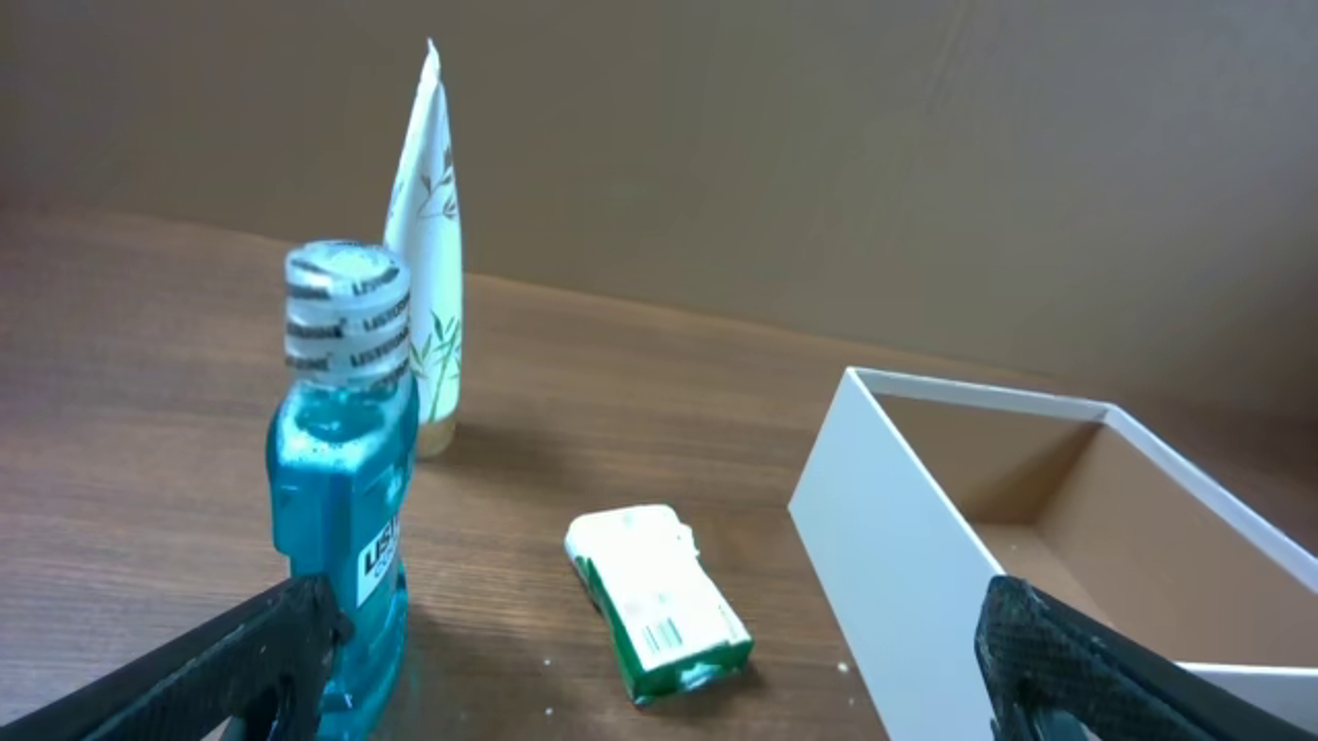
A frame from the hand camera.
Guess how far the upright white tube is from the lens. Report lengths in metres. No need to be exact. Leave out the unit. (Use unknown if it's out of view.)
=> 0.32
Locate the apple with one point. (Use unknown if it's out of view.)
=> unknown
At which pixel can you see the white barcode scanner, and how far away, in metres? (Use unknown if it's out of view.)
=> unknown
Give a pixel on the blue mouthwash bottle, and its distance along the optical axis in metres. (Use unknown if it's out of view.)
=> (338, 484), 0.17 meters
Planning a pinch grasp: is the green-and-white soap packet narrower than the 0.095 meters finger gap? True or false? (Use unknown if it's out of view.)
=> True
